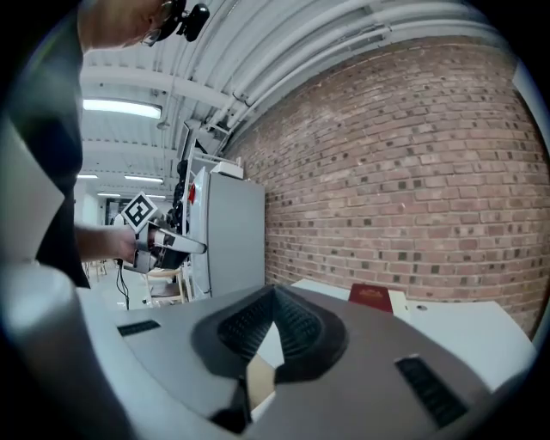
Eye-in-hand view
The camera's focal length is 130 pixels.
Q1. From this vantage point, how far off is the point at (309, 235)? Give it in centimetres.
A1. It's 89.7 centimetres away.

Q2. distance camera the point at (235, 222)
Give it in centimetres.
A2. Maybe 96.3 centimetres.

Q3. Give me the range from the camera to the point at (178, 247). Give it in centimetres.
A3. It's 21.7 centimetres away.

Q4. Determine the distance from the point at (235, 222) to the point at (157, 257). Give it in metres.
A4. They're about 0.746 metres apart.

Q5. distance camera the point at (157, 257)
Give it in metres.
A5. The camera is 0.222 metres from the point at (157, 257).

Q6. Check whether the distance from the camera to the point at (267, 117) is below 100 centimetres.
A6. Nope.

